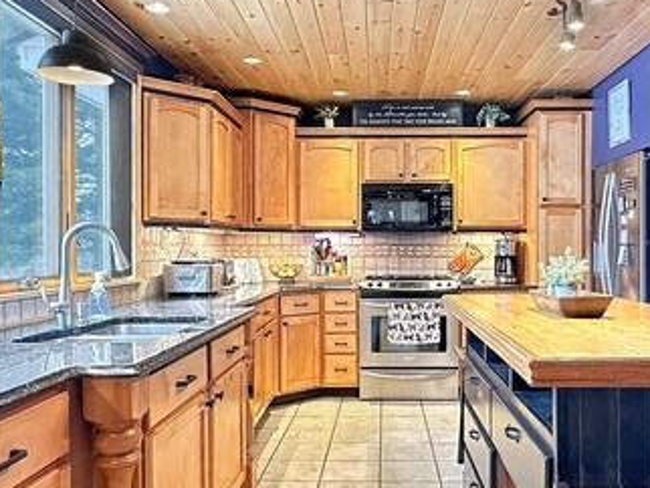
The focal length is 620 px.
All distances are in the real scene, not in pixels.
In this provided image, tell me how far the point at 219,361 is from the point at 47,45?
5.77 feet

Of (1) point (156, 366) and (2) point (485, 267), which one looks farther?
(2) point (485, 267)

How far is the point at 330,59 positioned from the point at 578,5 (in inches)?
85.0

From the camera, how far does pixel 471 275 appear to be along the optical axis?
547cm

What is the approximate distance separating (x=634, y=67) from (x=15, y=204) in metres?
3.78

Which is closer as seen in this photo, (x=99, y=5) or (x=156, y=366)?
(x=156, y=366)

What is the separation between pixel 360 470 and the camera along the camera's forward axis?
332 cm

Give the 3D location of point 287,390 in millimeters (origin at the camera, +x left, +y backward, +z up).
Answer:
(277, -4857, -1159)

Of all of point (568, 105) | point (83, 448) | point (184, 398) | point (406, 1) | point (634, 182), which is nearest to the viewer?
point (83, 448)

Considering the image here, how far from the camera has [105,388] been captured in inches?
61.0

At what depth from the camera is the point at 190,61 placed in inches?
174

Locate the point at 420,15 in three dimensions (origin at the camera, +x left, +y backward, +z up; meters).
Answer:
(-0.54, -3.44, 1.25)

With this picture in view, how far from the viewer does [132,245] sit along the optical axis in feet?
12.4

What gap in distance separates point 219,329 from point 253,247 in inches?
127

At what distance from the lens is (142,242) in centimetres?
387

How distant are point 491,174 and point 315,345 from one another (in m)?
2.09

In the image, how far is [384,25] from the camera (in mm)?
3606

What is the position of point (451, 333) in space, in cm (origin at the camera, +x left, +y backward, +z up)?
(-103, -487, -73)

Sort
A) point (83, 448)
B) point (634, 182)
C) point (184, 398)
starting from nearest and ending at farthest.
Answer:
point (83, 448) < point (184, 398) < point (634, 182)

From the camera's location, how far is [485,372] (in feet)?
7.35

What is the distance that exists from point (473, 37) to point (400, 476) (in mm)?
2608

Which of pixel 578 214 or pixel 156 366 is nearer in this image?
pixel 156 366

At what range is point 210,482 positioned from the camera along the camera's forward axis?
234 centimetres
